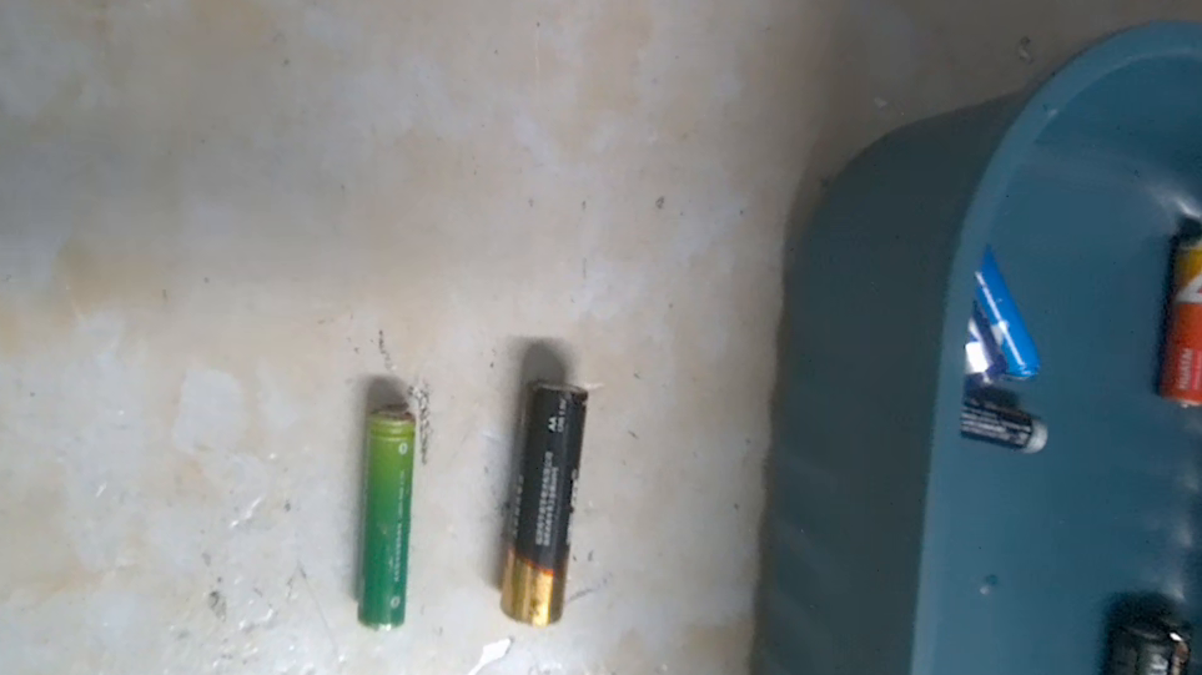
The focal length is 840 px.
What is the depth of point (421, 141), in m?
0.18
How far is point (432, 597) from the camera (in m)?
0.19
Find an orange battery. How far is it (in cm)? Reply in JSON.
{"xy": [1195, 291], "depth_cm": 22.8}
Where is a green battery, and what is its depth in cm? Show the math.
Pixel: (388, 426)
Edge pixels: (383, 628), (392, 407)
Apparent span = √((392 − 383)² + (628 − 407)²) = 221 px
True span ≈ 4.4 cm
Depth = focal length × true span ÷ apparent span = 840 × 4.4 ÷ 221 = 16.7 cm
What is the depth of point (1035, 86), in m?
0.14
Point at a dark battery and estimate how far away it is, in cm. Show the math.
Pixel: (554, 406)
Edge pixels: (529, 623), (556, 385)
Apparent span = √((556 − 529)² + (623 − 385)²) = 240 px
True span ≈ 4.9 cm
Depth = focal length × true span ÷ apparent span = 840 × 4.9 ÷ 240 = 17.1 cm
